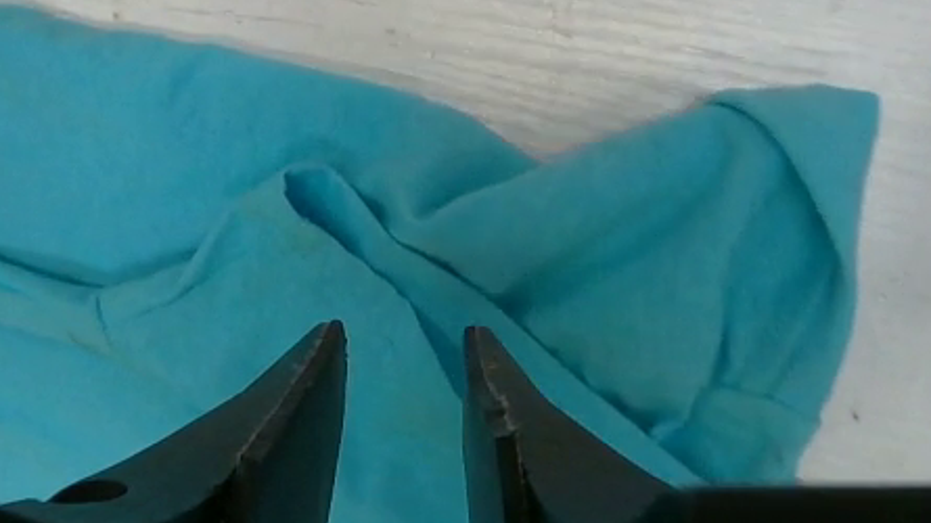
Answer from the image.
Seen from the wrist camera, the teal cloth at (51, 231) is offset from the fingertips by 11.4 centimeters to the left.
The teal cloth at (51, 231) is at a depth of 25.3 centimeters.
